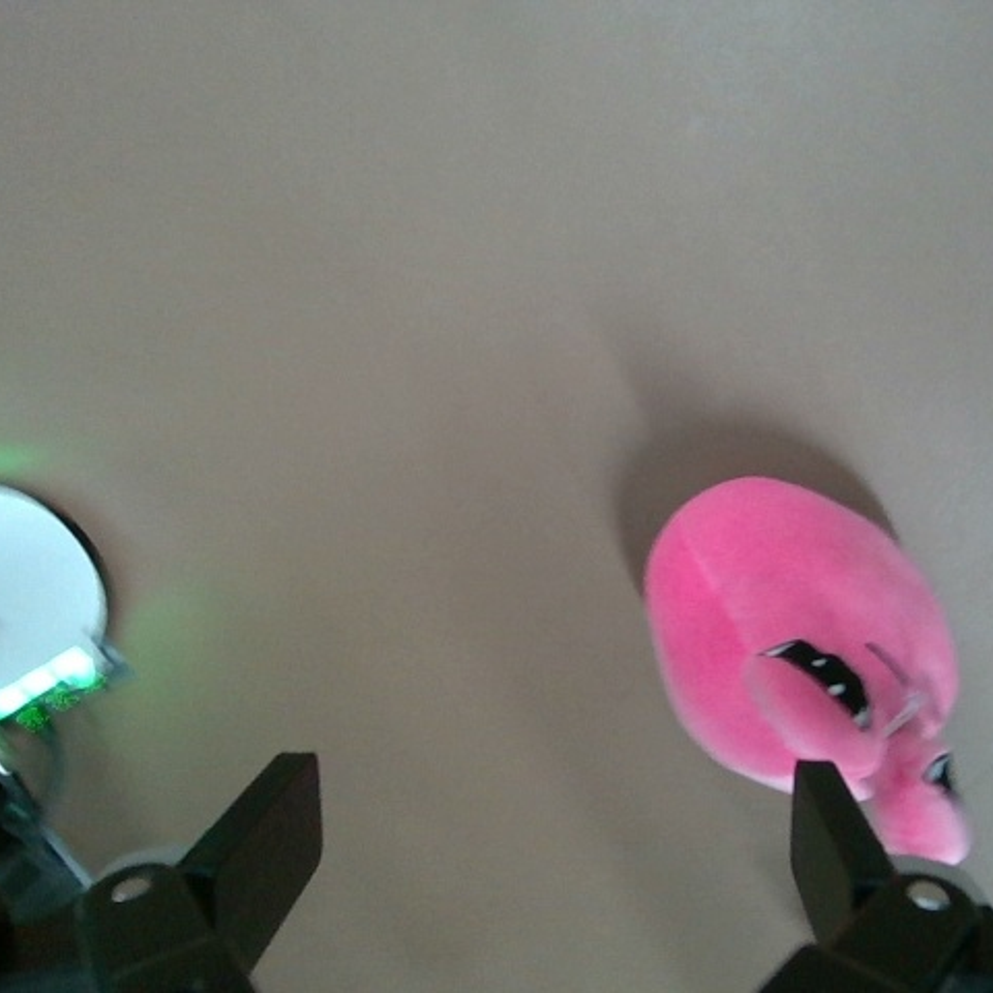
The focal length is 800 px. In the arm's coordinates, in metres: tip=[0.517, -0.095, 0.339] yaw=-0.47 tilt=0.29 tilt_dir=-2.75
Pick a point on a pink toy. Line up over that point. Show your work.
Pink toy: at (809, 654)
Where the gripper would land: (694, 451)
Offset right in the image ~ 0.059 m
Offset up in the image ~ -0.044 m
Image right, in the arm's axes = (cos(yaw), sin(yaw)) = (cos(-0.47), sin(-0.47)) = (0.892, -0.453)
Image up, in the arm's axes = (-sin(yaw), cos(yaw)) = (0.453, 0.892)
Move = offset right * image right + offset up * image up = 0.059 * (0.892, -0.453) + (-0.044) * (0.453, 0.892) = (0.033, -0.066) m
New position = tip + move = (0.517, -0.095) + (0.033, -0.066) = (0.550, -0.161) m
Length of the move = sqrt(0.033**2 + (-0.066)**2) = 0.074 m
Lined up to begin with (within 0.02 m)? 0.074 >= 0.02, so no
